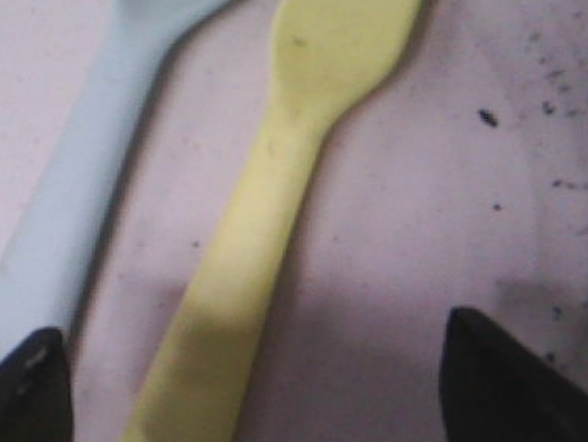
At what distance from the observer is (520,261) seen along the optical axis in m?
0.140

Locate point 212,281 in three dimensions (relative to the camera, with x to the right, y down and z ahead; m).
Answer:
(-0.015, 0.011, 0.142)

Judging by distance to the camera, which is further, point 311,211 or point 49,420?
point 311,211

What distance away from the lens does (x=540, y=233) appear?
0.458 ft

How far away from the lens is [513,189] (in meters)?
0.142

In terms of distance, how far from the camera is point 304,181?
143 mm

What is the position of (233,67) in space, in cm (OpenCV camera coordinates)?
(-1.2, -3.0, 14.9)

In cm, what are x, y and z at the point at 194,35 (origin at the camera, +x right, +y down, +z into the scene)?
(-2.0, -3.7, 15.2)

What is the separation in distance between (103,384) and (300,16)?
0.080 m

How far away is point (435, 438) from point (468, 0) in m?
0.080

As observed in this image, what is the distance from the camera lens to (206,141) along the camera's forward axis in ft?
0.489

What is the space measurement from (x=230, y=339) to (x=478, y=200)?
52 mm

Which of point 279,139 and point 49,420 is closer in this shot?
point 49,420

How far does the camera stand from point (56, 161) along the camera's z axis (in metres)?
0.149

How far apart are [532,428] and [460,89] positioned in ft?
0.245

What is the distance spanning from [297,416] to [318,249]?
1.20 inches

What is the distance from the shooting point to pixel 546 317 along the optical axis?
138 mm

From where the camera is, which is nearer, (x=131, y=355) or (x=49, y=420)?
(x=49, y=420)

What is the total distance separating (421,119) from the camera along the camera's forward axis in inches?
5.70

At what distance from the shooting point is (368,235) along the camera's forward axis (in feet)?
0.474

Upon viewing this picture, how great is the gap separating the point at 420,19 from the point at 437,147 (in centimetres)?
2.5
